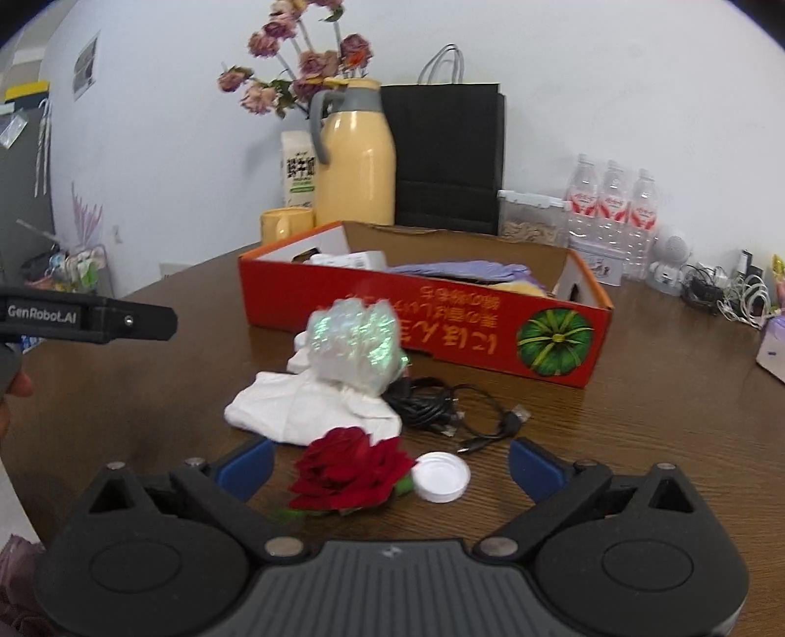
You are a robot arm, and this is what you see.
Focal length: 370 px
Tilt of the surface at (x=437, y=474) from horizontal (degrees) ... 4
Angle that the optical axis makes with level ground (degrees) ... 24
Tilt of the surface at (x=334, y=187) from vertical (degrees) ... 0
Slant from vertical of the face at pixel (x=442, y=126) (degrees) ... 2
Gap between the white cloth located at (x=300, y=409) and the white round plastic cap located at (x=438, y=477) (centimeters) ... 2.1
